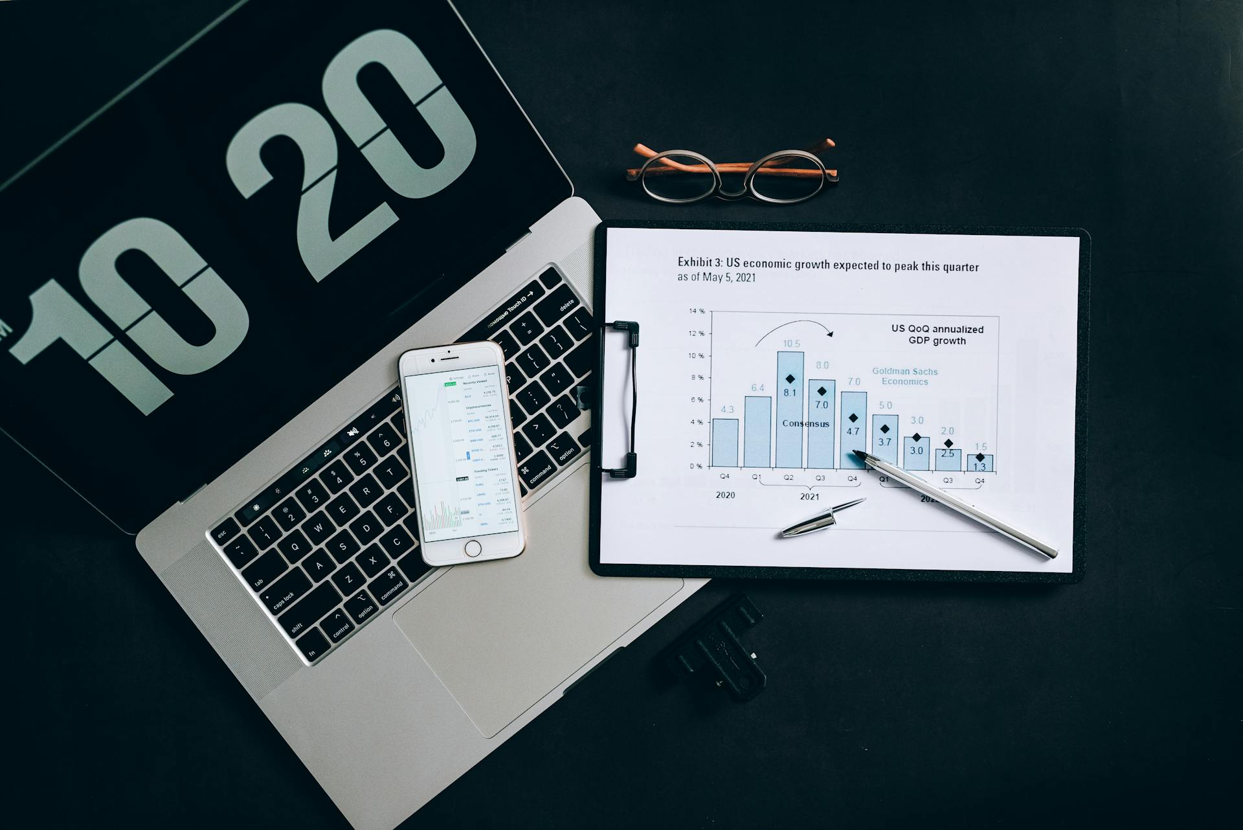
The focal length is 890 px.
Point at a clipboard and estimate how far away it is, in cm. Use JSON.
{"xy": [810, 445], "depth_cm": 57.2}
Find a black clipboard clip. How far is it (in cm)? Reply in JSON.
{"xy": [634, 400], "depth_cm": 56.6}
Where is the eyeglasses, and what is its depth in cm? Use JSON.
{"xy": [755, 178], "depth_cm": 58.3}
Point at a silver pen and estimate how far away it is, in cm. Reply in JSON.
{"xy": [956, 502], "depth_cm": 56.5}
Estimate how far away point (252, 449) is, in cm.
56.1
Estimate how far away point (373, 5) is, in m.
0.488
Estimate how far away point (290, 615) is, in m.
0.559
